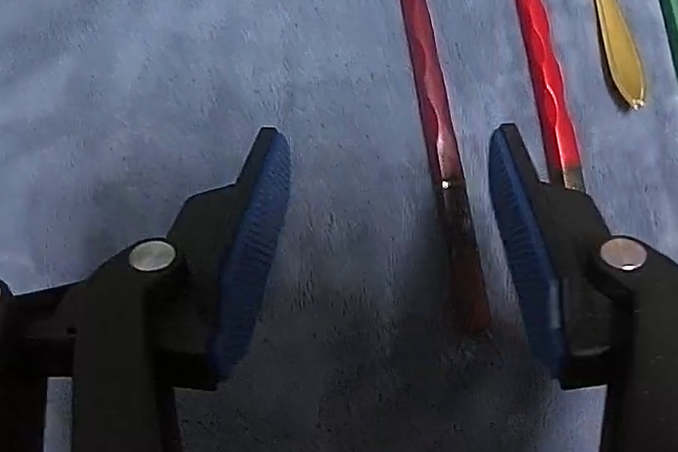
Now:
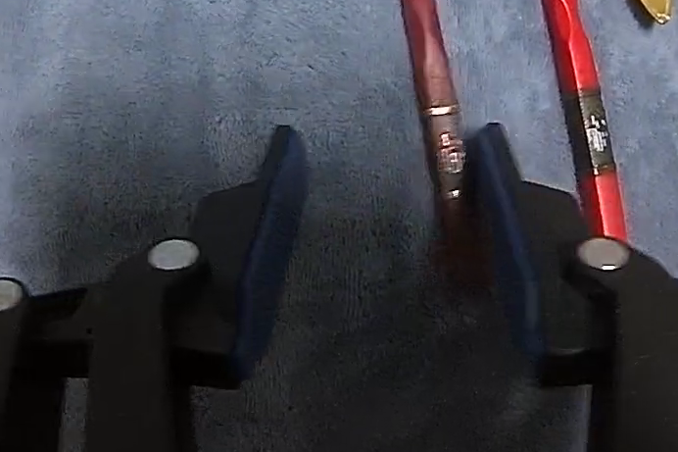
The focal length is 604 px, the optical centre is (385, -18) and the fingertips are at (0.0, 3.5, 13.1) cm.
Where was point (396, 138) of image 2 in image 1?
[411, 207]
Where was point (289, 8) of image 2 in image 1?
[322, 98]
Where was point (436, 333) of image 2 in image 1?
[442, 369]
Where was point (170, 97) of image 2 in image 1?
[221, 170]
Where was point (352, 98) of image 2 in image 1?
[373, 173]
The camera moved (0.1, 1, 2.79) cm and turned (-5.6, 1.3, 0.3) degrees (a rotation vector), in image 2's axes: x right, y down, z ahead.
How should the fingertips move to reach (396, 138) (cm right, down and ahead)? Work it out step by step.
Match in image 1: (411, 207)
Lens distortion: small
Without the rotation = (411, 207) rotated by (5.6, -1.3, -0.3) degrees = (398, 142)
Shift in y = 142 - 138 = 4 px, too small to triangulate
Estimated depth: about 12.6 cm
Right of the camera = (x - centre x) * depth / focal length = (396 - 385) * 12.6 / 604 = 0.2 cm
Down from the camera = (y - centre y) * depth / focal length = (138 - (-18)) * 12.6 / 604 = 3.3 cm
Offset = (right, down, depth) - fingertips = (0.2, 3.3, 12.6) - (0.0, 3.5, 13.1) = (0.2, -0.2, -0.5) cm
Between the fingers? yes
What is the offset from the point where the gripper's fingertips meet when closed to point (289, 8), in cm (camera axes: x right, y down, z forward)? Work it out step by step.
Match in image 1: (322, 98)
Lens distortion: too large to triangulate
Estimated depth: about 13.5 cm
Right of the camera = (x - centre x) * depth / focal length = (289 - 385) * 13.5 / 604 = -2.1 cm
Down from the camera = (y - centre y) * depth / focal length = (8 - (-18)) * 13.5 / 604 = 0.6 cm
Offset = (right, down, depth) - fingertips = (-2.1, 0.6, 13.5) - (0.0, 3.5, 13.1) = (-2.1, -2.9, 0.4) cm
Between the fingers? no
